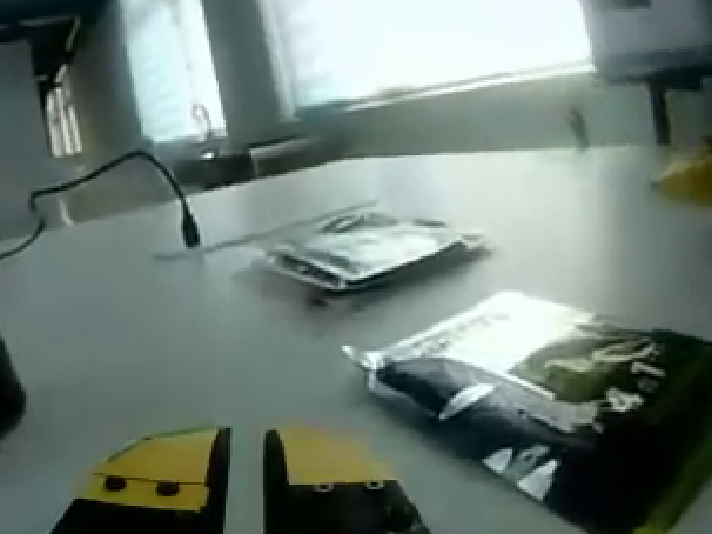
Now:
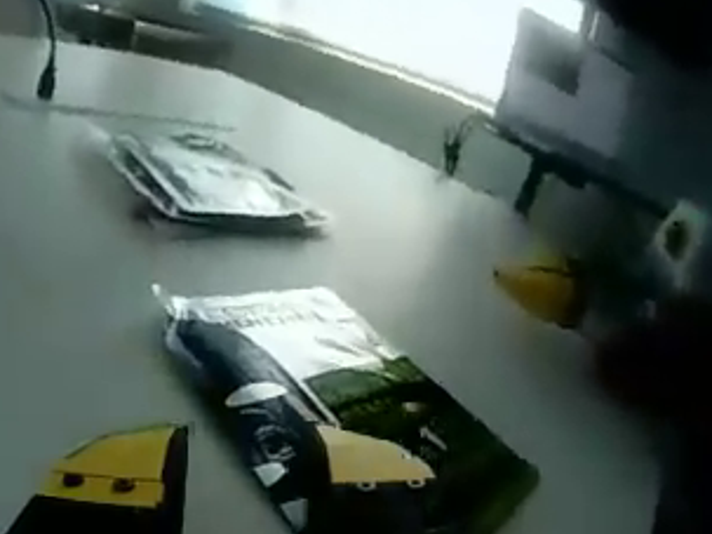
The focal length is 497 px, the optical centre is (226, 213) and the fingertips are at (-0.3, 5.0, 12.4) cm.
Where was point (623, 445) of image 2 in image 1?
out of view
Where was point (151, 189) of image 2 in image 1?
[317, 276]
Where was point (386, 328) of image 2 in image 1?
[573, 298]
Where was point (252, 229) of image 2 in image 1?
[423, 272]
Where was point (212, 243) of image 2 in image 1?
[391, 298]
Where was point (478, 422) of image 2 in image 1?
[688, 337]
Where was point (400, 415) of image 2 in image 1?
[608, 364]
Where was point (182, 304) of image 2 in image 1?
[377, 356]
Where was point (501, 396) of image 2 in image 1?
[702, 302]
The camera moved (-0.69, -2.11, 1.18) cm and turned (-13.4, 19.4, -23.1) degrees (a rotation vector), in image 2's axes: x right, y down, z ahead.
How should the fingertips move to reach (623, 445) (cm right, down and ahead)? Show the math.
Same point in image 1: out of view, so can't triangulate
Depth by eye ≈ 19.9 cm
Right of the camera ≈ 23.6 cm
Down from the camera ≈ 13.8 cm
Offset = (right, down, depth) - fingertips = (23.6, 13.8, 19.9) - (-0.3, 5.0, 12.4) = (23.9, 8.8, 7.5) cm
Between the fingers? no
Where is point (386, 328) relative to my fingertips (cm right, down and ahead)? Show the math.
Same point in image 1: (573, 298)
Lens distortion: too large to triangulate
Depth by eye ≈ 26.4 cm
Right of the camera ≈ 9.0 cm
Down from the camera ≈ 6.4 cm
Offset = (right, down, depth) - fingertips = (9.0, 6.4, 26.4) - (-0.3, 5.0, 12.4) = (9.3, 1.4, 14.0) cm
Between the fingers? no
